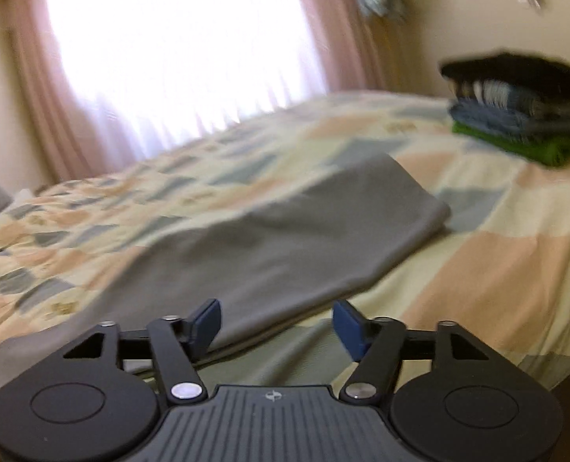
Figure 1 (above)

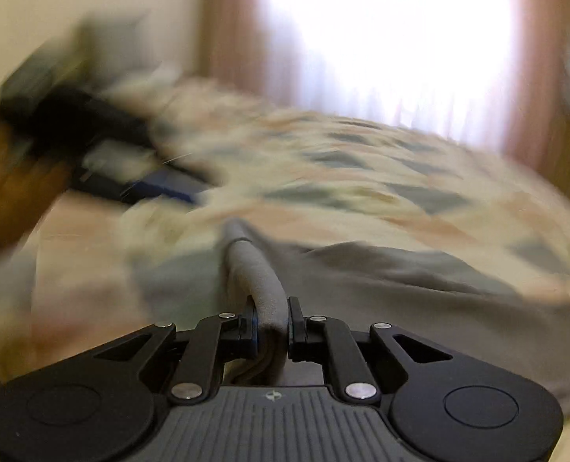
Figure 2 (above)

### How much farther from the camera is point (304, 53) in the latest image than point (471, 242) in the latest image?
about 1.41m

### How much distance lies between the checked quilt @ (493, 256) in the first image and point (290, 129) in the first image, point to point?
about 0.81m

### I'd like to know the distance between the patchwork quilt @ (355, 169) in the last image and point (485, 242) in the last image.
about 0.32m

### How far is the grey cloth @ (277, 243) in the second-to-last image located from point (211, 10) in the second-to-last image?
about 2.10m

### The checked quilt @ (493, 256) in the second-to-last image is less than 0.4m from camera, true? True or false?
true

